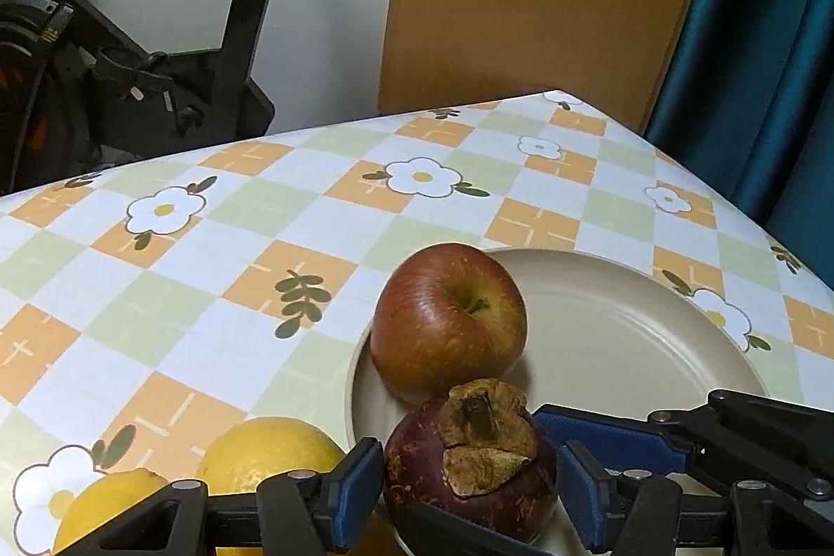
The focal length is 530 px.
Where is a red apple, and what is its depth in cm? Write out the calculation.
Position in the image: (448, 322)
Edge pixels: (369, 340), (520, 294)
Span in pixels = sqrt((520 - 369)^2 + (340 - 294)^2) = 158 px
Physical span: about 6.2 cm
Distance from the camera = focal length * physical span / span in pixels = 530 * 6.2 / 158 = 20.8 cm
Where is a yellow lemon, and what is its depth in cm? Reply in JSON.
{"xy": [108, 497], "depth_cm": 12.6}
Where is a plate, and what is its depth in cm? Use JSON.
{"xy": [616, 344], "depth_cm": 27.0}
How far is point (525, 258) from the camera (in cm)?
28.4
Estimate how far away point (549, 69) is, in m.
0.536
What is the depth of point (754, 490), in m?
0.089
